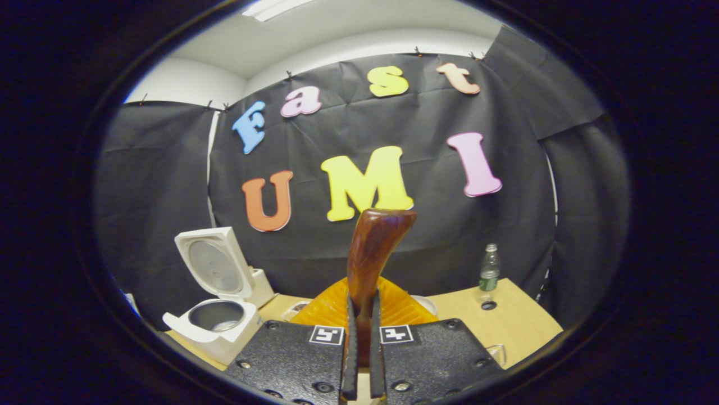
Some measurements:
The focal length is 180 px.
In terms of depth, which comes first from the camera: pixel column 331, row 124 or pixel column 386, row 248?
1) pixel column 386, row 248
2) pixel column 331, row 124
Answer:
1) pixel column 386, row 248
How far does pixel column 423, row 242 sit from pixel column 331, row 124?
1) 70.8 cm
2) 108.1 cm
Answer:
1) 70.8 cm
What distance separates pixel column 423, row 242 from the camera?
1) 95.9 cm
2) 67.4 cm
Answer:
2) 67.4 cm
